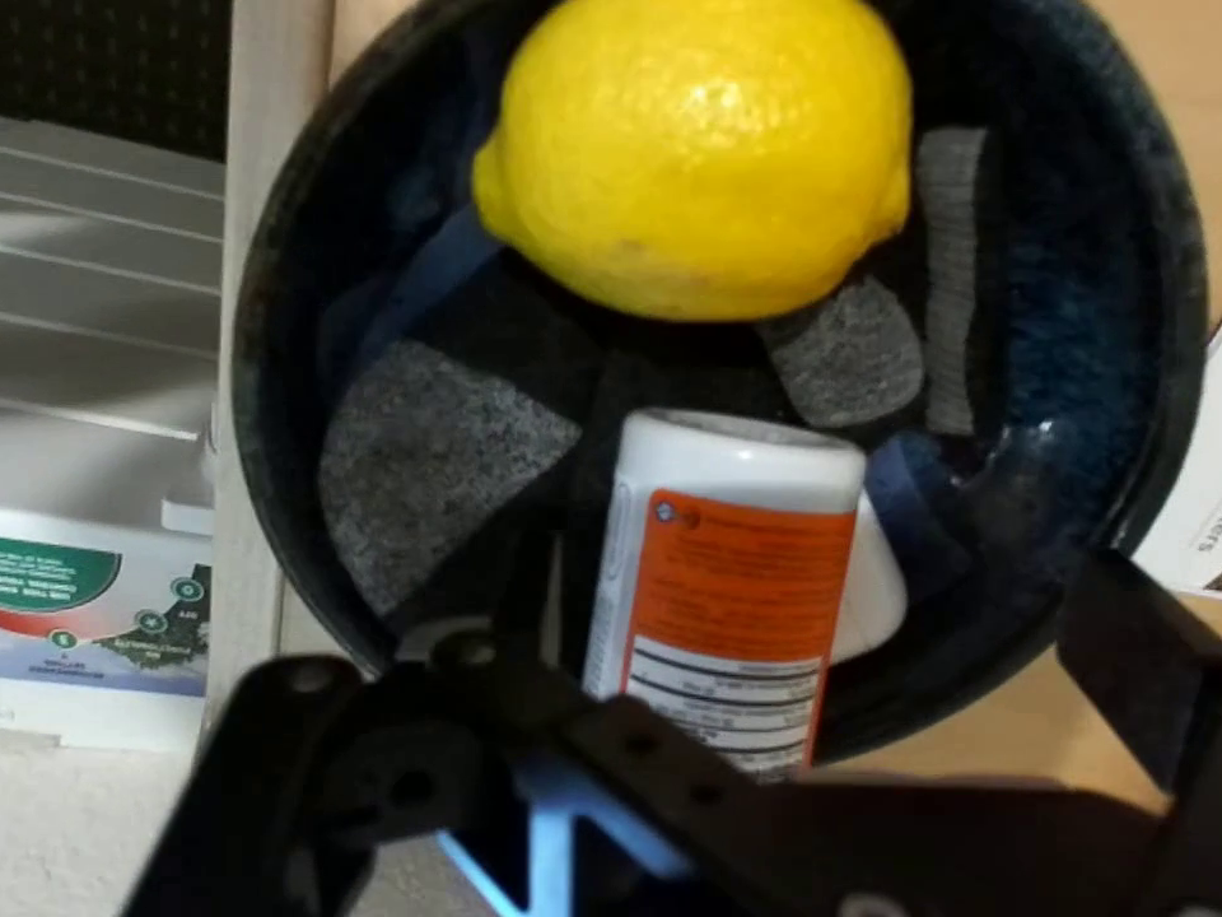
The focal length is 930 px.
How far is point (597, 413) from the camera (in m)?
0.212
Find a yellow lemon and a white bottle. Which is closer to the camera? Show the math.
Yellow lemon: pixel (708, 167), depth ≈ 14.2 cm
White bottle: pixel (744, 575), depth ≈ 18.9 cm
Depths: 14.2 < 18.9
Answer: yellow lemon
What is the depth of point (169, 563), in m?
0.384
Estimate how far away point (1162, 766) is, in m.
0.132
